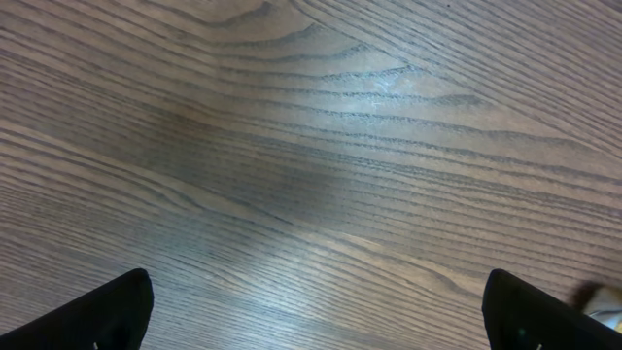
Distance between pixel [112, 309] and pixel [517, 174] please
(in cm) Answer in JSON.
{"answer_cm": 25.2}

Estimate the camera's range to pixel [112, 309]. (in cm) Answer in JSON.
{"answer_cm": 7.9}

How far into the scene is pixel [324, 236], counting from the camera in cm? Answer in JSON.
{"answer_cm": 22.5}

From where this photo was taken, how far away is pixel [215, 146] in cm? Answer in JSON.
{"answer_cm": 20.3}

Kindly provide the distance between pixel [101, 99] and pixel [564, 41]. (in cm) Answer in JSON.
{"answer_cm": 29.9}

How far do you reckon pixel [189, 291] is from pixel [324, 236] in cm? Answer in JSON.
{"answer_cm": 10.5}

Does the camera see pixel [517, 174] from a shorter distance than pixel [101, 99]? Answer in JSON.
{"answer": false}

